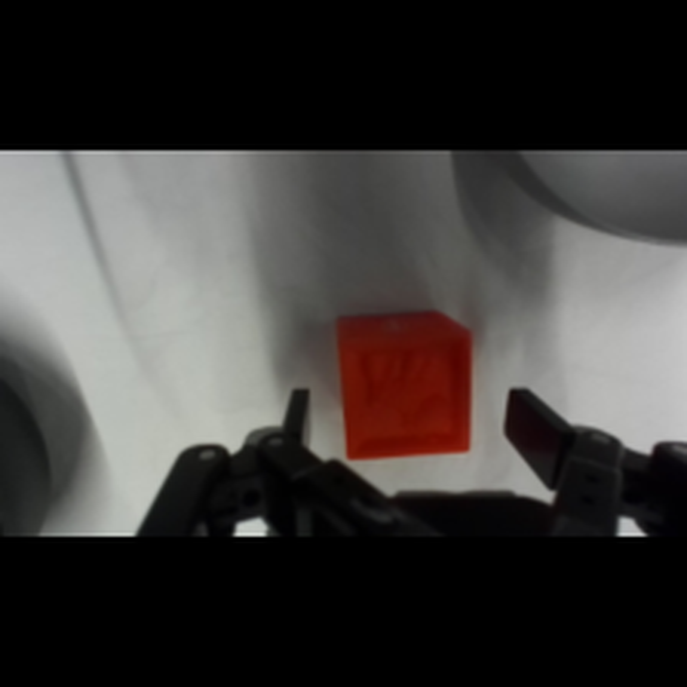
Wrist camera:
estimated depth of pixel <519, 397> - 0.143 m
depth at pixel <611, 446> - 0.105 m
depth of pixel <323, 176> - 0.182 m
estimated 3D distance, pixel <360, 363> to pixel <611, 446> - 0.087 m
depth reading for pixel <568, 197> - 0.178 m
viewer distance to pixel <461, 320> - 0.198 m
pixel <360, 363> range from camera - 0.153 m
